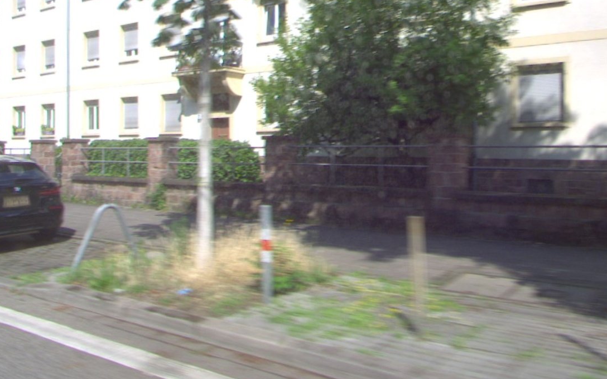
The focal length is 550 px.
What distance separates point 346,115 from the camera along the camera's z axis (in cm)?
1344

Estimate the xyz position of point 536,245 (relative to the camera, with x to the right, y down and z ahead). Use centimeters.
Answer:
(334, 78, 761)

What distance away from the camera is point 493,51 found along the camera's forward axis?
37.0 feet

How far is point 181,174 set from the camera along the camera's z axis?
15.1 meters

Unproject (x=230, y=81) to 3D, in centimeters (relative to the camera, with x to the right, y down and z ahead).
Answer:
(-250, -359, 1906)

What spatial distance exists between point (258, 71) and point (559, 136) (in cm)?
1044

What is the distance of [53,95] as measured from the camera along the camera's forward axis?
27577 millimetres

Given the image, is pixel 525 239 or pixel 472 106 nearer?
pixel 525 239

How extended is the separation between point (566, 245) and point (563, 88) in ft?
22.9

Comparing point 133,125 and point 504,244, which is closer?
point 504,244

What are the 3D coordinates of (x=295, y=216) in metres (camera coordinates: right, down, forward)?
(-0.13, 0.49, 10.53)

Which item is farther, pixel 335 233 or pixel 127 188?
pixel 127 188

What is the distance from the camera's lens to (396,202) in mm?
9276

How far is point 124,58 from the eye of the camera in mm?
24165

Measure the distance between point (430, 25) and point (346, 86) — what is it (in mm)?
3101

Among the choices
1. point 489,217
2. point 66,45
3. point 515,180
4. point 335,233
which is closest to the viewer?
point 489,217

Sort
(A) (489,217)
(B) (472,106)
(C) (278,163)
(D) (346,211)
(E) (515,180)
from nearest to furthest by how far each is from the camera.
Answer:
(A) (489,217) < (D) (346,211) < (C) (278,163) < (B) (472,106) < (E) (515,180)

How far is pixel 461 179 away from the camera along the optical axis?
867cm

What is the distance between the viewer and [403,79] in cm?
1118

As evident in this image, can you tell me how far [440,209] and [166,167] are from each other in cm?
698

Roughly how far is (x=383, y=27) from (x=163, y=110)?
13.1 metres

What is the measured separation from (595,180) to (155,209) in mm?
10411

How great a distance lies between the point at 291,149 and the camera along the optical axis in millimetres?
10969
